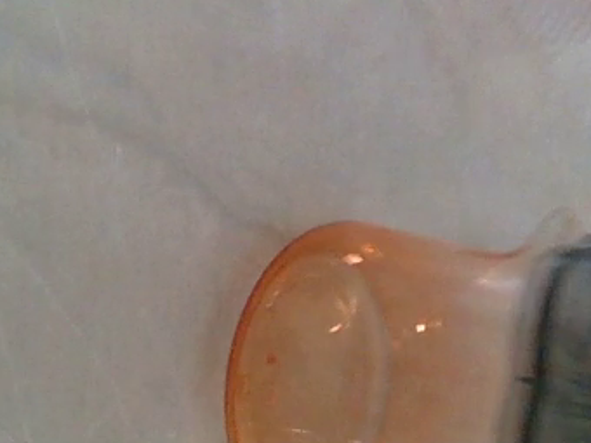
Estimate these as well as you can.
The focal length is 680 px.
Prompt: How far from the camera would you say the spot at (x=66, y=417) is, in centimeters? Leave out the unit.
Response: 16.3

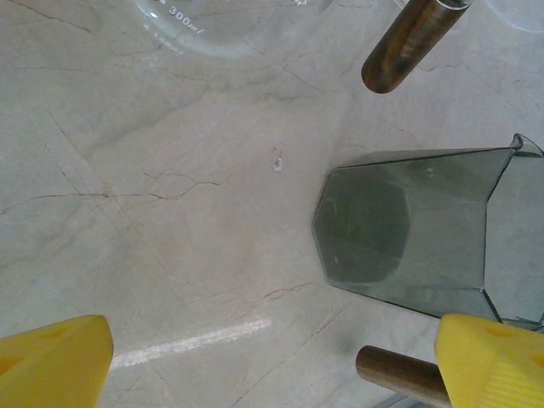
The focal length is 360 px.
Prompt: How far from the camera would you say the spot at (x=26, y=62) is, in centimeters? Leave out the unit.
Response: 13.2

